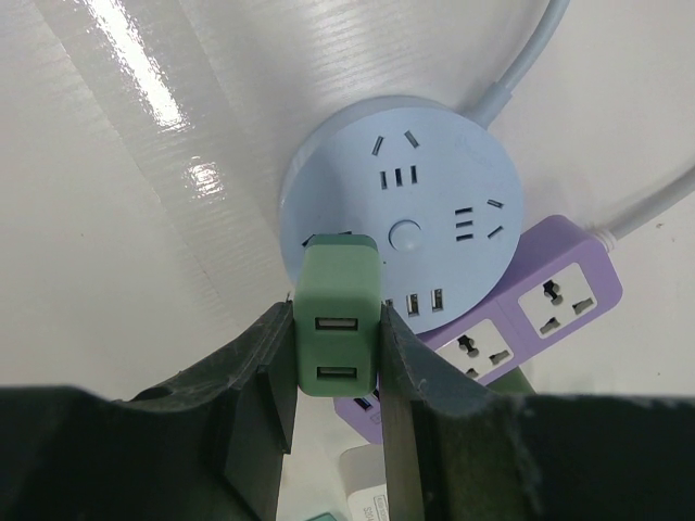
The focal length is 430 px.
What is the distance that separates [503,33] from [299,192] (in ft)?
0.362

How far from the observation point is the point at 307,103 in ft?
0.597

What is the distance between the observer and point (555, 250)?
203 millimetres

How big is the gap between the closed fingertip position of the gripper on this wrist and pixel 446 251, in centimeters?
6.7

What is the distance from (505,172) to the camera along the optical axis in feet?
0.581

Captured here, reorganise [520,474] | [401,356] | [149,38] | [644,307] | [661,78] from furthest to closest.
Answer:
1. [644,307]
2. [661,78]
3. [149,38]
4. [401,356]
5. [520,474]

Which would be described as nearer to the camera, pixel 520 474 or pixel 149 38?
pixel 520 474

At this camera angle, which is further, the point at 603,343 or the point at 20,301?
the point at 603,343

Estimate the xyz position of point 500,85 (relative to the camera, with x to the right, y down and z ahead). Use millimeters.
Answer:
(65, -78, 184)

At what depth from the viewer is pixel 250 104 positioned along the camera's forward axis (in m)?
0.179

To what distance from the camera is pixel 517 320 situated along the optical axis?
0.213 meters

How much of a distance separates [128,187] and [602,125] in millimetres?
224

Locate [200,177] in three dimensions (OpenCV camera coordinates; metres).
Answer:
(-0.068, -0.039, 0.191)

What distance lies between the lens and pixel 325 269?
0.143 meters

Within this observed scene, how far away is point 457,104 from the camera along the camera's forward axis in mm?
190

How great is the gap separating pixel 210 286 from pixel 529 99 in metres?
0.178

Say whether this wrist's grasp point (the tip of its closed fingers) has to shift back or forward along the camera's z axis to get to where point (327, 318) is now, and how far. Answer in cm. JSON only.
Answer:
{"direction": "back", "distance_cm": 1.8}

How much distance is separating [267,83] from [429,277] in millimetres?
110

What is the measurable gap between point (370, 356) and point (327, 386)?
18mm

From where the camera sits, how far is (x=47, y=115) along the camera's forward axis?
172 mm

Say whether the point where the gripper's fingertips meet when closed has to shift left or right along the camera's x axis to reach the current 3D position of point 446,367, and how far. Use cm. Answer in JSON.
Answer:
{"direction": "right", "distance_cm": 2.4}

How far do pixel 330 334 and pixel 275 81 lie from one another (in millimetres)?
111

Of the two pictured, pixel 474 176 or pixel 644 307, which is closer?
pixel 474 176

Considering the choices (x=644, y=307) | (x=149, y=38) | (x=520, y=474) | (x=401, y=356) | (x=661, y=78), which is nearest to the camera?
(x=520, y=474)

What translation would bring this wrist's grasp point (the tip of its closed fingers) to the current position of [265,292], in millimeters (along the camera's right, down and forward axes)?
(-41, -2, 72)

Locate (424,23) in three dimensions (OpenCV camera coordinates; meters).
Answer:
(0.030, -0.099, 0.173)

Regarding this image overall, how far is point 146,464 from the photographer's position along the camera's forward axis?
5.1cm
